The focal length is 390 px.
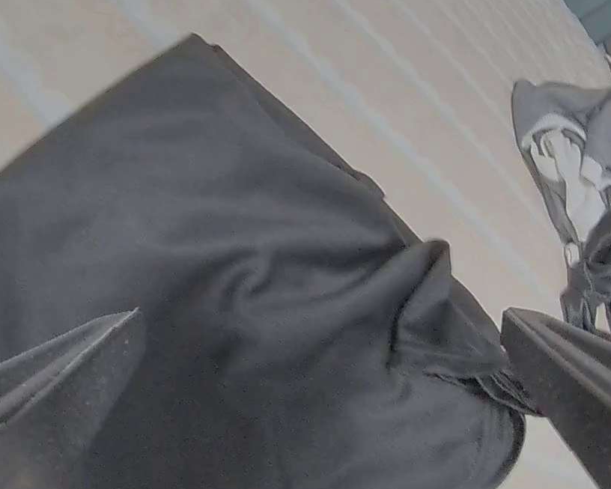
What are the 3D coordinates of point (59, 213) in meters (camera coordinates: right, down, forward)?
(-0.098, -0.007, 0.142)

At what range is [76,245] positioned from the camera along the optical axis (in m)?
0.144

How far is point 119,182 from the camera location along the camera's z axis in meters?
0.157

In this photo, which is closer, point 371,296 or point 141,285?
point 141,285

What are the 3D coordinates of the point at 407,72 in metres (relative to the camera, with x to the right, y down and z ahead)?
(0.089, -0.144, 0.302)

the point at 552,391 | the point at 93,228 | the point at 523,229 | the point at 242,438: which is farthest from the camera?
the point at 523,229

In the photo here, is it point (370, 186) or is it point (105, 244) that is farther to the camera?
point (370, 186)

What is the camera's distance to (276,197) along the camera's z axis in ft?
0.633

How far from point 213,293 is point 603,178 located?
42.0cm

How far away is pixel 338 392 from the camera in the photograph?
19.9 cm

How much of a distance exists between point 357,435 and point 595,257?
34.9 centimetres

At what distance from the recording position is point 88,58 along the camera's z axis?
164 millimetres

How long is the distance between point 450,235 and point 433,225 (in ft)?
0.063

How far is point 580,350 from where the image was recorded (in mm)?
72

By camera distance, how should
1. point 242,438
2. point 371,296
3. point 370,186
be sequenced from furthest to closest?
point 370,186 > point 371,296 > point 242,438

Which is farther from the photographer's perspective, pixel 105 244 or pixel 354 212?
pixel 354 212

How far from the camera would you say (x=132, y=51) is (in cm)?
17.7

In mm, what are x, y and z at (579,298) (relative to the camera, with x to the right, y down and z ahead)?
(283, 72, 367)

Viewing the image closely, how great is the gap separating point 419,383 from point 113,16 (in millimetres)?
267

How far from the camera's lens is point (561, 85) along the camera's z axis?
40.1 cm

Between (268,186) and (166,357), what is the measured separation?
3.60 inches

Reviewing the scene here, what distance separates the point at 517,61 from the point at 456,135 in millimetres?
264

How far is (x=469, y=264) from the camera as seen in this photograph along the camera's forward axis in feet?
0.961
